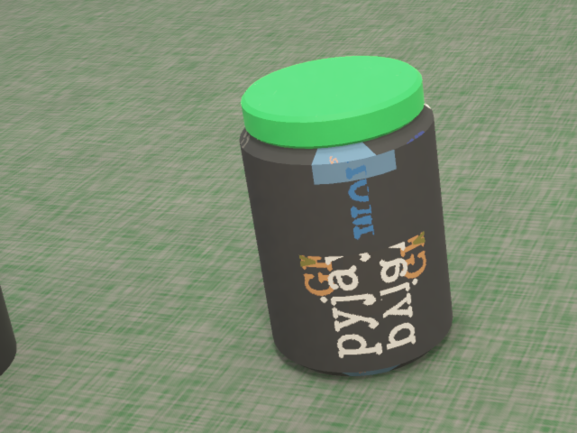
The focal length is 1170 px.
How far back from the lens is the jar near (x=347, y=213)?

approx. 0.507m

What's the as-the-crow-flies distance from the surface at (x=288, y=50) to the surface at (x=88, y=296)?

approx. 0.436m

how far between the surface at (x=340, y=49) and the jar near (x=347, y=213)

approx. 0.531m

If you measured straight from the surface at (x=244, y=271) to the surface at (x=263, y=167) with a ruler, what would you get?

approx. 0.158m

In this image, which is closer: the surface at (x=288, y=50) or the surface at (x=380, y=354)?

the surface at (x=380, y=354)

